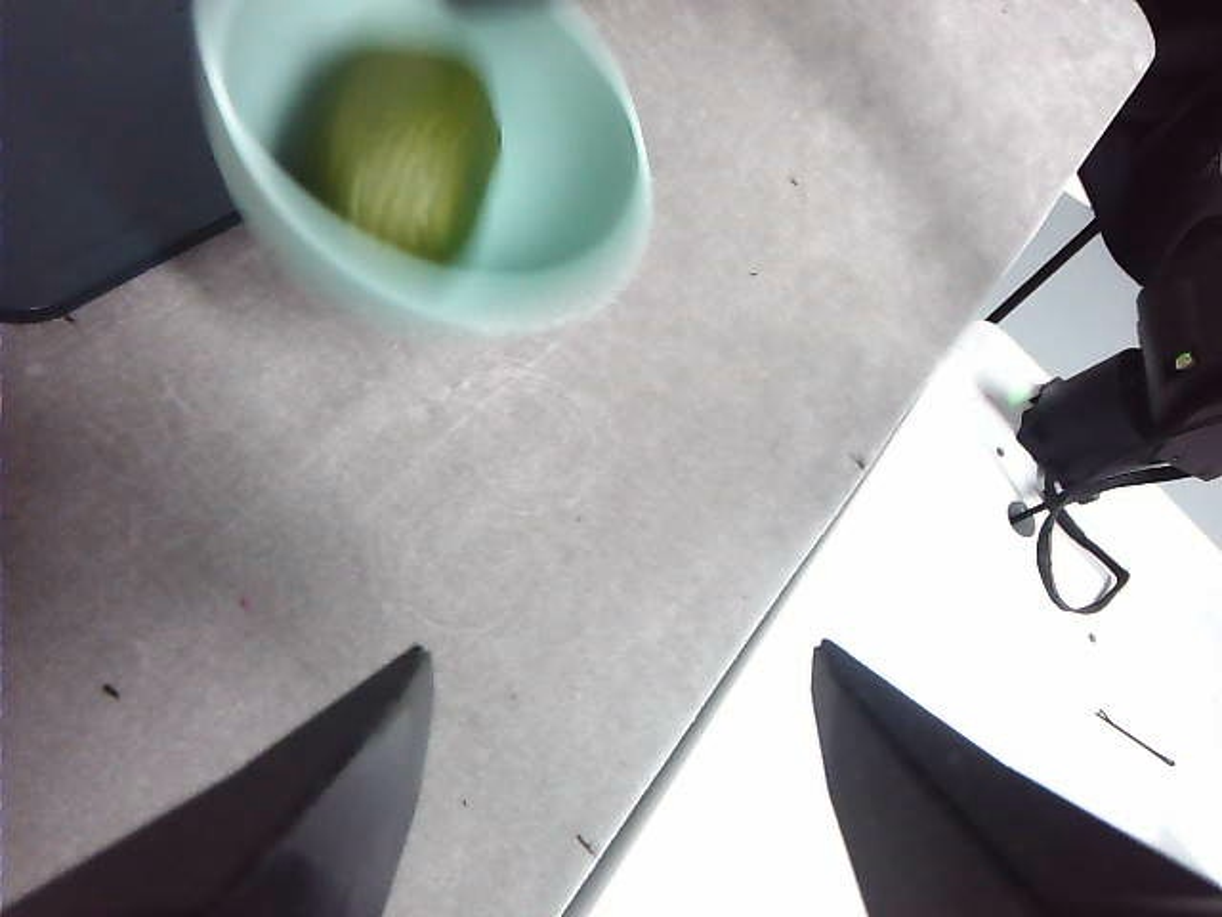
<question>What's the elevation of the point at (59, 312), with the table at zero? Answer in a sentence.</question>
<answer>The point at (59, 312) is 0 millimeters above the table.</answer>
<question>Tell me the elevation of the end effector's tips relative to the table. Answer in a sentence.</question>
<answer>The fingertips are 195 millimeters off the table.</answer>
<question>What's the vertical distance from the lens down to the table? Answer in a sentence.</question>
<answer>The lens's height over the table is 307 millimeters.</answer>
